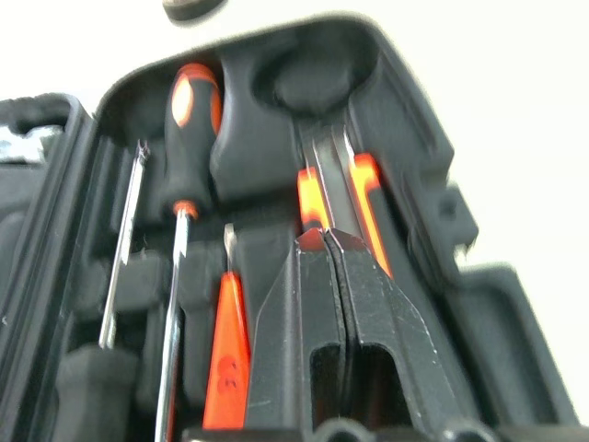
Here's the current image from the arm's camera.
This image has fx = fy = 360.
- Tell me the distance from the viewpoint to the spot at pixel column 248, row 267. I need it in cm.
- about 11.4 cm
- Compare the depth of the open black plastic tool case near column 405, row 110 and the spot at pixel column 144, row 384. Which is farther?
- the open black plastic tool case near column 405, row 110
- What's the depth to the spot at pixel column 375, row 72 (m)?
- about 0.149 m
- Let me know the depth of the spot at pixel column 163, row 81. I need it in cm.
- about 18.3 cm
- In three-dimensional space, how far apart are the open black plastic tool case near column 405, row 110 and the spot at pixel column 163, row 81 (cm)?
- about 12.3 cm
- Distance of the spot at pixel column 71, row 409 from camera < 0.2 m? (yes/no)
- yes
